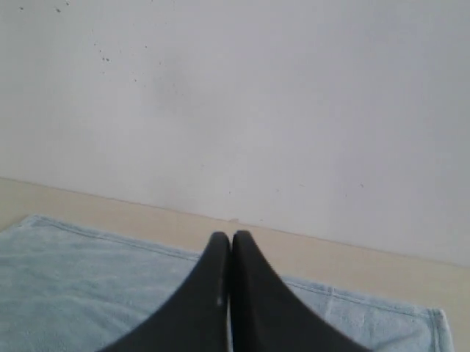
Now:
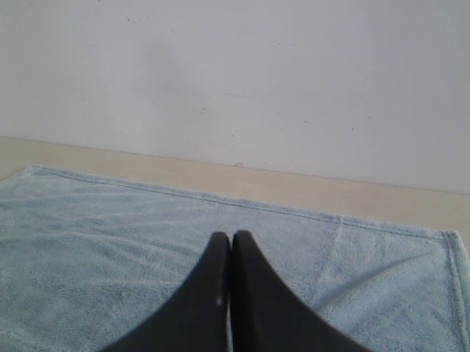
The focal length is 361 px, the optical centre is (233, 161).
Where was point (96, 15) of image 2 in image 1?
[105, 74]
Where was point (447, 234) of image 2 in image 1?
[433, 312]
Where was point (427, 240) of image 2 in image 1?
[413, 319]
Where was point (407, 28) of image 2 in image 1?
[396, 109]
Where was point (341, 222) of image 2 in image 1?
[332, 294]
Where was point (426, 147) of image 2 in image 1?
[415, 218]
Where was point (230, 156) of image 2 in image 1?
[226, 213]
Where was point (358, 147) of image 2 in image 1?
[349, 213]
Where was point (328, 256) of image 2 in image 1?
hidden
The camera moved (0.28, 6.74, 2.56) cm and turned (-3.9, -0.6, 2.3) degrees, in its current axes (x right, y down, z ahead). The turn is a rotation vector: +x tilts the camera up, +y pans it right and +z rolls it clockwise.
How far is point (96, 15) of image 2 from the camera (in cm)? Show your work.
Match in image 1: (105, 74)
Lens distortion: small
Without the rotation = (105, 74) rotated by (3.9, 0.6, -2.3) degrees = (103, 53)
Parallax in y = 53 - 15 = 38 px
Pixels from centre = 53 - 161 = -108 px
Depth = (focal length × move down - pixels from centre × move ahead) / parallax = (361 × 6.74 - (-108) × 2.56) / 38 = (2433.14 - (-276.48)) / 38 = 2709.62 / 38 = 71.3 cm
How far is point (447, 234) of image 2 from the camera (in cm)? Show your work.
Match in image 1: (433, 312)
Lens distortion: small
Without the rotation = (433, 312) rotated by (3.9, 0.6, -2.3) degrees = (438, 277)
Parallax in y = 277 - 234 = 43 px
Pixels from centre = 277 - 161 = 116 px
Depth = (focal length × move down - pixels from centre × move ahead) / parallax = (361 × 6.74 - 116 × 2.56) / 43 = (2433.14 - 296.96) / 43 = 2136.18 / 43 = 49.7 cm
